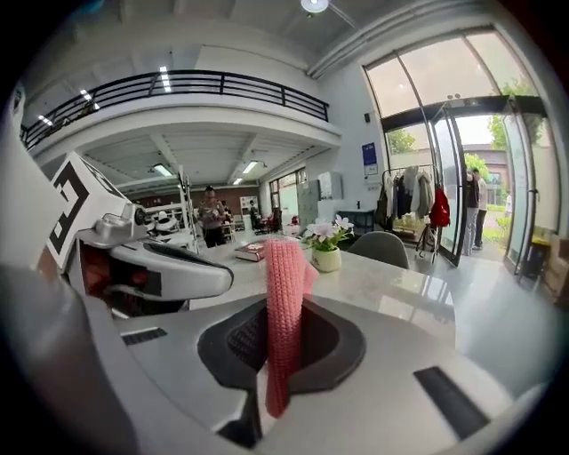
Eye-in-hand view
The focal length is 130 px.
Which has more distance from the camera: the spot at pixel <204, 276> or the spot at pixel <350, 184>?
spot at pixel <350, 184>
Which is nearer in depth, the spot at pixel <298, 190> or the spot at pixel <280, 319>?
spot at pixel <280, 319>
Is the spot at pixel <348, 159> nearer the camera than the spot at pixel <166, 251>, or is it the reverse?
spot at pixel <166, 251>
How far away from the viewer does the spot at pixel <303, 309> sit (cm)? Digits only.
7.8
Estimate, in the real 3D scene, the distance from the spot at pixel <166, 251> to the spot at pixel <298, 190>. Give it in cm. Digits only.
430.7
